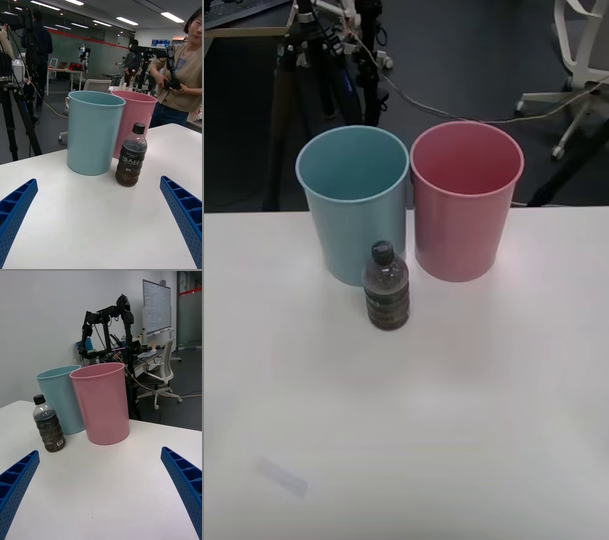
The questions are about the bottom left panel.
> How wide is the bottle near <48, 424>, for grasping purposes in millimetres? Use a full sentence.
The bottle near <48, 424> is approximately 68 mm in width.
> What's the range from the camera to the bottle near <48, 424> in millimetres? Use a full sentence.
In camera coordinates, the bottle near <48, 424> has a depth of 487 mm.
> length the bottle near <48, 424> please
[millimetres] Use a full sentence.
From one end to the other, the bottle near <48, 424> is roughly 186 mm.
